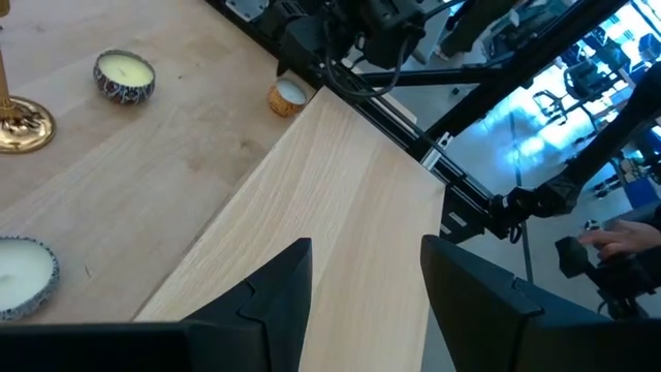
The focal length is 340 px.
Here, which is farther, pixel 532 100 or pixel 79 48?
pixel 532 100

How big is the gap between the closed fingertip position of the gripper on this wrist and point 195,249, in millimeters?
145

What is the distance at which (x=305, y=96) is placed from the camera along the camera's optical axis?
56.7 cm

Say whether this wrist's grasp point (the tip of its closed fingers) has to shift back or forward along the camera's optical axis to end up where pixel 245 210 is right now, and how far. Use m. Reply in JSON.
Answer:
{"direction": "forward", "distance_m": 0.139}

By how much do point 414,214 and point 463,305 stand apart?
0.292m

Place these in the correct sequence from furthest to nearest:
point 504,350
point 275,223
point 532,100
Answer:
point 532,100 > point 275,223 > point 504,350

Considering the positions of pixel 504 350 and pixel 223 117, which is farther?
pixel 223 117

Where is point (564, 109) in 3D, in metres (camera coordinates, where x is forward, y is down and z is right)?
(4.462, -1.084, 3.118)

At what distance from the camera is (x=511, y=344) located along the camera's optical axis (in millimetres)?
61

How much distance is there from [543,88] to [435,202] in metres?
5.279

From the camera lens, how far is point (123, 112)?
0.395m

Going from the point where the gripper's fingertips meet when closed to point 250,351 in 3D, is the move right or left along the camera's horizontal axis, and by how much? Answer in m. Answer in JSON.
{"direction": "left", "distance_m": 0.023}

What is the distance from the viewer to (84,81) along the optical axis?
1.274ft

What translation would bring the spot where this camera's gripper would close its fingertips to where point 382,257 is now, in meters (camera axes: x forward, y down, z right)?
(0.194, 0.043, 0.035)

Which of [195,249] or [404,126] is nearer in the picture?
[195,249]

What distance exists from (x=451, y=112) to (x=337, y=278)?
1.455 ft

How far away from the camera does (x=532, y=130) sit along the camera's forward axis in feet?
13.942

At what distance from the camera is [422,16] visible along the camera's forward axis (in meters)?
0.359

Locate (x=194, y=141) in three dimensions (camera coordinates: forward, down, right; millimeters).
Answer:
(431, -63, -179)

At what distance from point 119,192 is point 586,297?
343.9 cm

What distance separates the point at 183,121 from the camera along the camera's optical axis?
1.430ft

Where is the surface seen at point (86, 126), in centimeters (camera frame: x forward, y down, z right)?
(36.2, -6.9, -27.0)

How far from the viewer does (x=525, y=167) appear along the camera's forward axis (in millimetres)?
3471

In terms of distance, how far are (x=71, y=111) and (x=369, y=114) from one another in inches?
19.24

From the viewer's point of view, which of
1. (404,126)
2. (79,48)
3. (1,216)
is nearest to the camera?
(1,216)

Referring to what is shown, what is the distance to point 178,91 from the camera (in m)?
0.457

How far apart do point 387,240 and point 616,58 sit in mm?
5266
